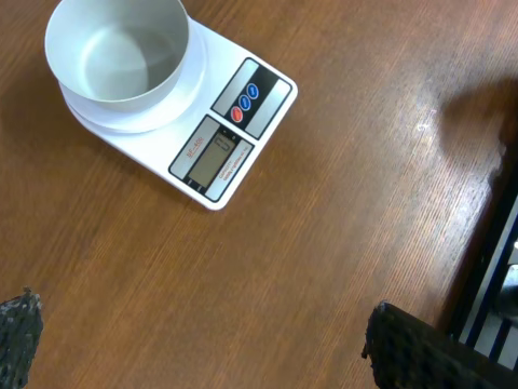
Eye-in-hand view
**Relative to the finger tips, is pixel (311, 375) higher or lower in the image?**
lower

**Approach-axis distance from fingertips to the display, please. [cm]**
24.6 centimetres

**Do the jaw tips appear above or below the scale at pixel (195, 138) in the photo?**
below

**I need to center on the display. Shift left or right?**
right

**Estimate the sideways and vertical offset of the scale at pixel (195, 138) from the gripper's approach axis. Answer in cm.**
left by 1.3 centimetres, then down by 2.6 centimetres

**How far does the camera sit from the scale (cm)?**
33.1 centimetres

